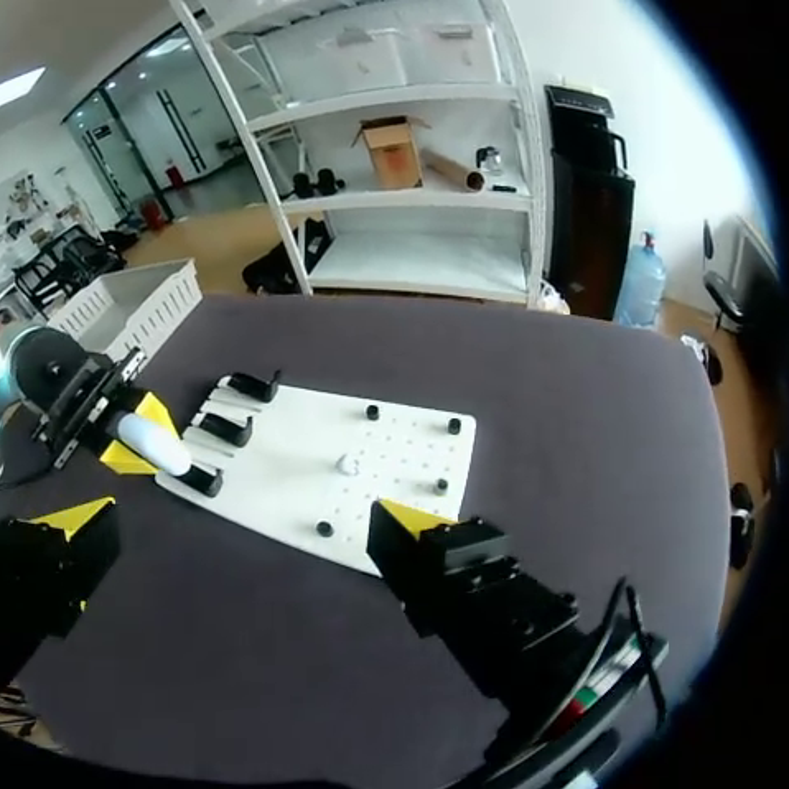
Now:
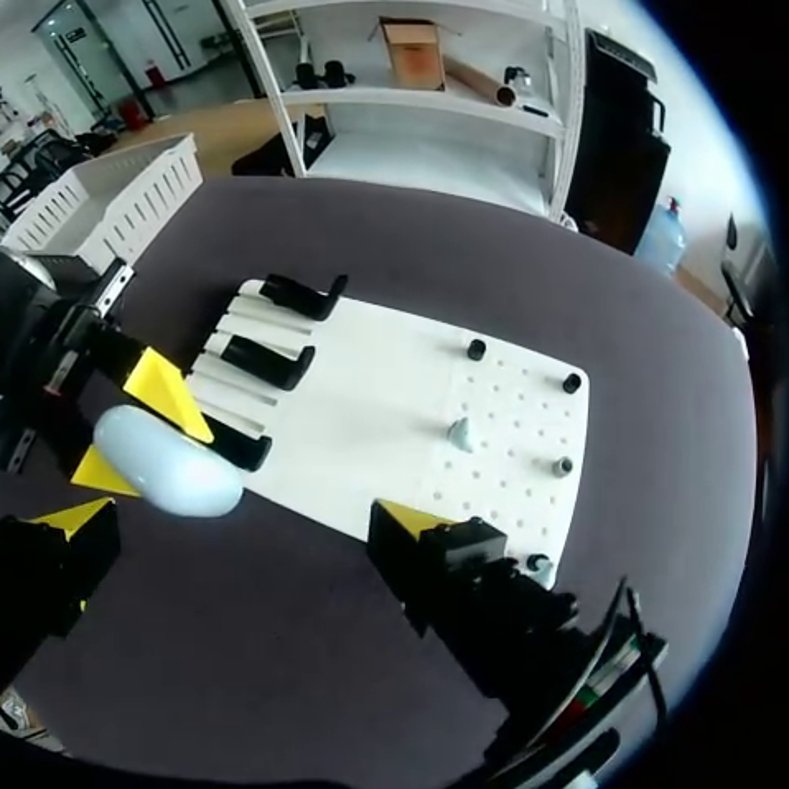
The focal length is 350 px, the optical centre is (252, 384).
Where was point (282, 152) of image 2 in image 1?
[285, 258]
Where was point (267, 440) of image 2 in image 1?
[220, 472]
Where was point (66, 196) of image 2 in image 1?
[95, 301]
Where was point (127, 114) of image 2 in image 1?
[148, 214]
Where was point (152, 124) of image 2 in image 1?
[171, 225]
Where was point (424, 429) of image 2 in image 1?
[330, 467]
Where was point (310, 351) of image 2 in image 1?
[251, 419]
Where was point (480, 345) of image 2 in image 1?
[374, 409]
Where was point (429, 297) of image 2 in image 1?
[348, 380]
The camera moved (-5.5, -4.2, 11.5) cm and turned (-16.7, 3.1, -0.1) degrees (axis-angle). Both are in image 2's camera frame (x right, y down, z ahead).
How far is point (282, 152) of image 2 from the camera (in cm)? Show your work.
Same point in image 1: (285, 258)
Lens distortion: too large to triangulate
Estimated depth ~ 148.1 cm
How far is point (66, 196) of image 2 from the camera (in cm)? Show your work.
Same point in image 1: (95, 301)
Lens distortion: too large to triangulate
Estimated depth ~ 54.4 cm
